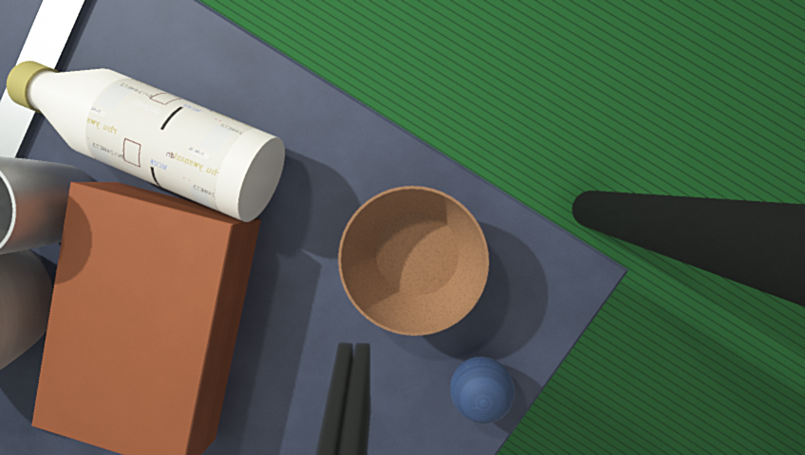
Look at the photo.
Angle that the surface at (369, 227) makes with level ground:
58°
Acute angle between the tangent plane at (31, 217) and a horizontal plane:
89°
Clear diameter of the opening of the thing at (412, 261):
9 cm
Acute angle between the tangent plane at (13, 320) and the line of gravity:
9°
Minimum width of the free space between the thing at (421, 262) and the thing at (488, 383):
3 cm
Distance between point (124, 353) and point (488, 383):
23 cm
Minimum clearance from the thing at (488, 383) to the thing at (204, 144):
16 cm
